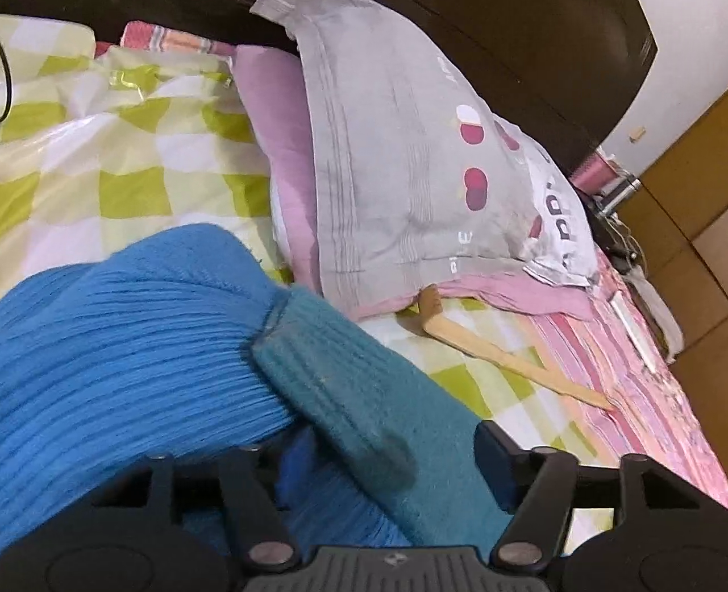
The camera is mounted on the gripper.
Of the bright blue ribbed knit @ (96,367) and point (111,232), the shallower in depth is the bright blue ribbed knit @ (96,367).
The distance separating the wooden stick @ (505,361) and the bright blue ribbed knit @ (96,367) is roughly 39.4 centimetres.
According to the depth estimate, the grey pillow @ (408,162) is 31.8 centimetres from the camera.
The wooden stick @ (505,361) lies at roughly 42.1 centimetres from the camera.
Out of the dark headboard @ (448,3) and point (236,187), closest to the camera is point (236,187).
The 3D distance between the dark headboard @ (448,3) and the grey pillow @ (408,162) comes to 43.2 centimetres.
